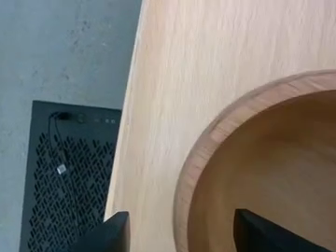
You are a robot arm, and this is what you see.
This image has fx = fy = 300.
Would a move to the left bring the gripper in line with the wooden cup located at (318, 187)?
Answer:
Nope.
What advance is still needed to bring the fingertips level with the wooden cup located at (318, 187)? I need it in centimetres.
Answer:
2.9
